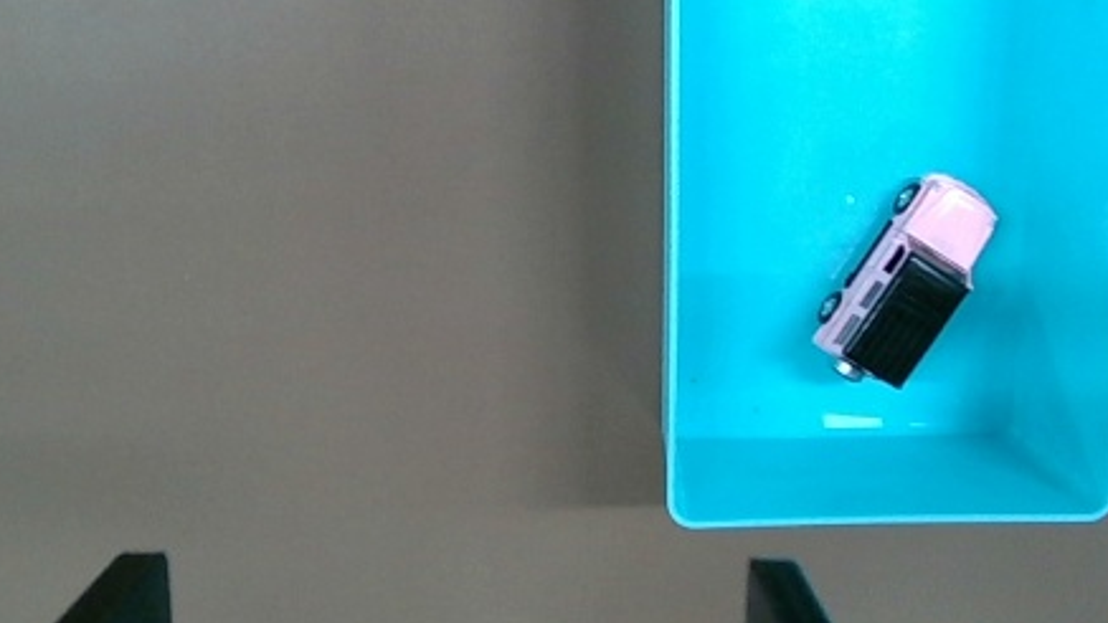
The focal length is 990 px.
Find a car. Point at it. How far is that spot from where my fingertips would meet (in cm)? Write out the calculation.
Where the fingertips would meet: at (469, 580), depth ≈ 16.4 cm
Car: at (896, 302), depth ≈ 51.4 cm
Ahead = object depth - fingertip depth = 51.4 - 16.4 = 35.0 cm
Right of the fingertips ≈ 20.1 cm
Down from the fingertips ≈ -1.8 cm
Total distance = √(ahead² + right² + down²) = √(35.0² + 20.1² + (-1.8)²) = 40.4 cm
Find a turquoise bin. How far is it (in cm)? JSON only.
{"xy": [858, 49], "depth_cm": 55.3}
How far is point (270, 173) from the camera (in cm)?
56.7
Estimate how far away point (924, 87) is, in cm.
55.7
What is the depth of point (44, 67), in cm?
55.9
